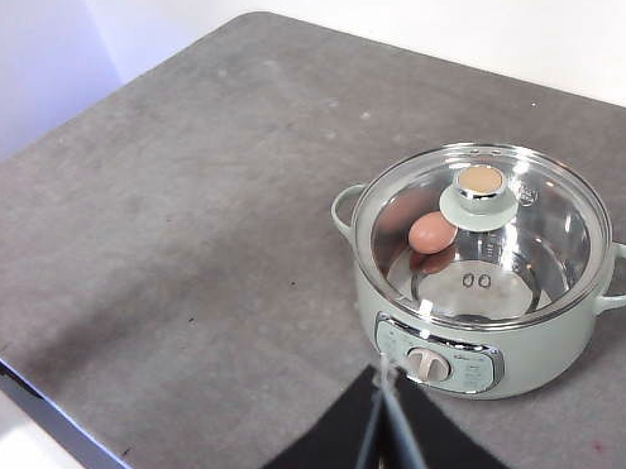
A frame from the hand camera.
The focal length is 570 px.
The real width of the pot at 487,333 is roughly 25.3 cm.
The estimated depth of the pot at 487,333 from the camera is 46.1 cm.
